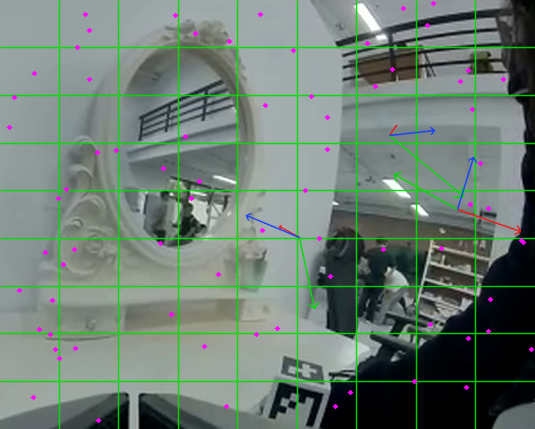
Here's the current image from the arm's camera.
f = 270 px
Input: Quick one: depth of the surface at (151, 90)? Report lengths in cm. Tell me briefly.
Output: Looks like 63.3 cm.
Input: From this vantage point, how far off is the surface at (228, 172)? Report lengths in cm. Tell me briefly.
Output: 86.8 cm or so.
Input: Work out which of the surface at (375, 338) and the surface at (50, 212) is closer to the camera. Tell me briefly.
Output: It's the surface at (50, 212).
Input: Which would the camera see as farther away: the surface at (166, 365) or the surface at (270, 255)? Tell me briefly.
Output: My answer is the surface at (270, 255).
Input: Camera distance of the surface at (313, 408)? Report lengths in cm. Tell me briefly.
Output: Estimated at 28.4 cm.
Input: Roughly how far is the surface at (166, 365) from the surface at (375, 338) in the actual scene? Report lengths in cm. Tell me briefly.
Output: Roughly 103.8 cm.
